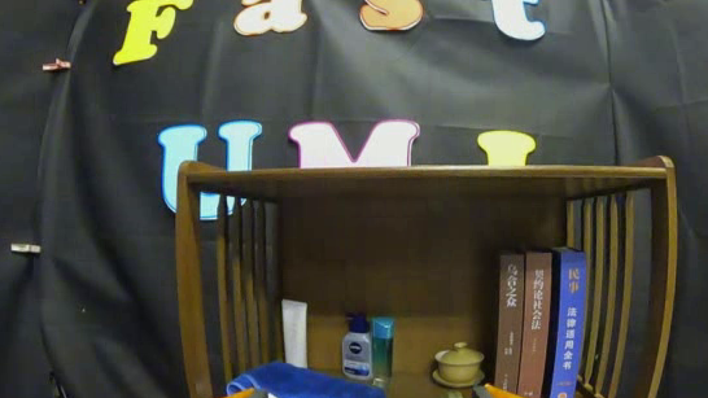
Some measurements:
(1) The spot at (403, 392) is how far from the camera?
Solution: around 63.3 centimetres
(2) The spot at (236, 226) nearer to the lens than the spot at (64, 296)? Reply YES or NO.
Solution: YES
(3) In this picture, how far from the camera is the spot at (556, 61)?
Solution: around 115.8 centimetres
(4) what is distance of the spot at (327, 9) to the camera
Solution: around 124.3 centimetres
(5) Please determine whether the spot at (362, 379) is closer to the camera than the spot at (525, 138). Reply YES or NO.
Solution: YES
